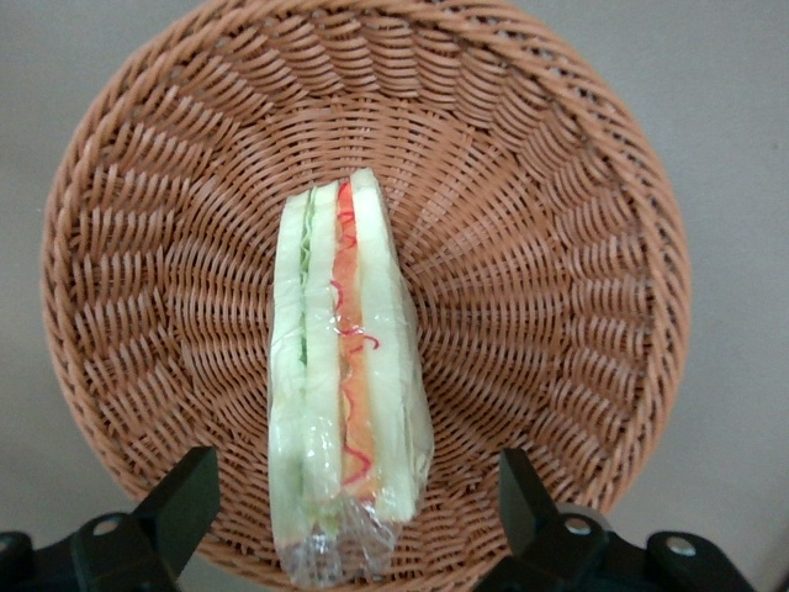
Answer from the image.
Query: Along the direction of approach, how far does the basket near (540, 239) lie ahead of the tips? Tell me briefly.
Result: For the fingertips to be even with the basket near (540, 239), the arm must advance 86mm.
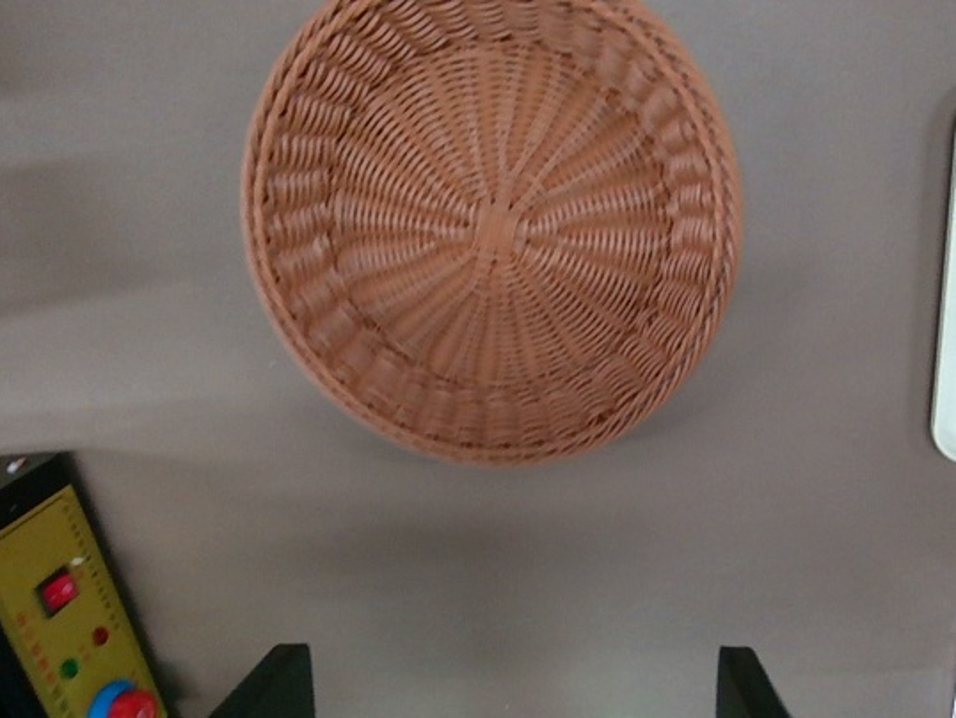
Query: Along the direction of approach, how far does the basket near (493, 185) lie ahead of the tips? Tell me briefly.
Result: For the fingertips to be even with the basket near (493, 185), the arm must advance 300mm.
